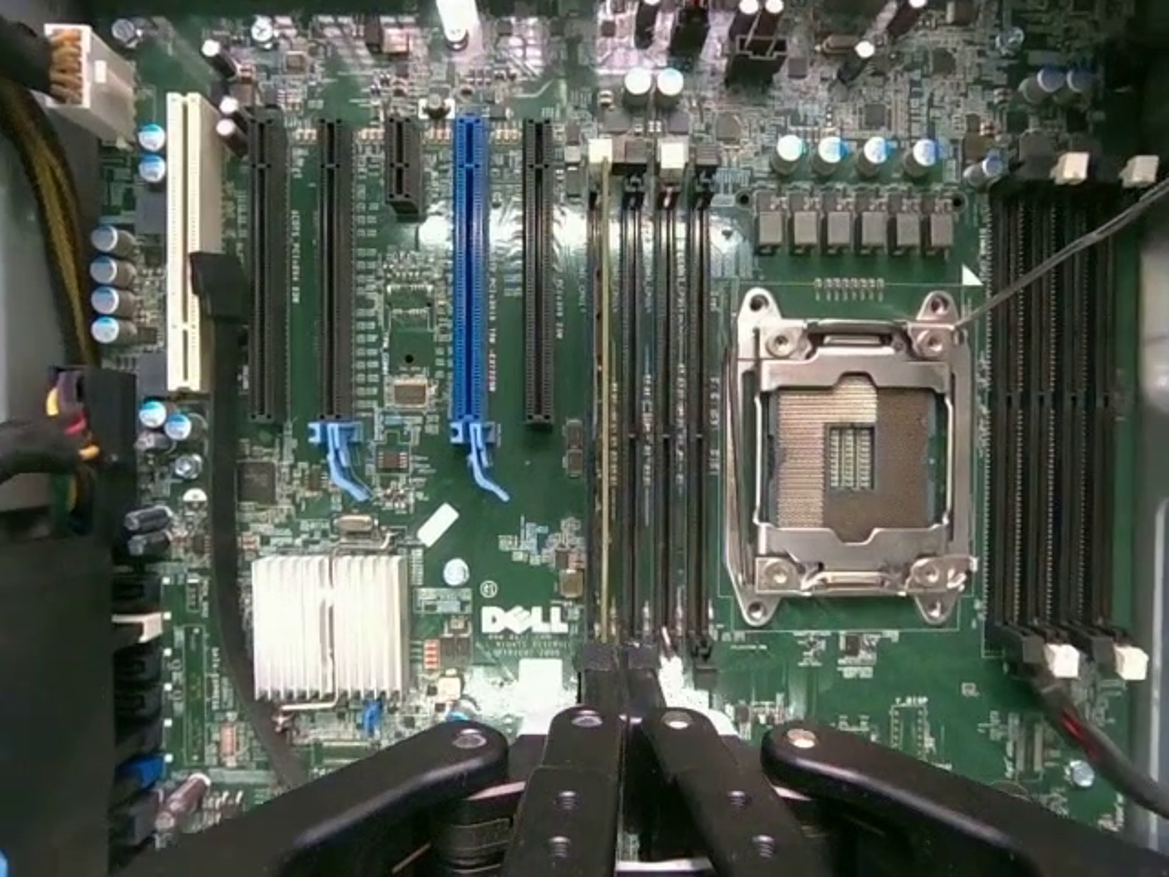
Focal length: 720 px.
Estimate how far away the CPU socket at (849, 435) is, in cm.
21.9
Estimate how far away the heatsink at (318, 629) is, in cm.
20.8
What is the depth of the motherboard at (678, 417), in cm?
22.1
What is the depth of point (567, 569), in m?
0.223
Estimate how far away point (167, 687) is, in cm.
22.3
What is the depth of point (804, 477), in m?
0.220
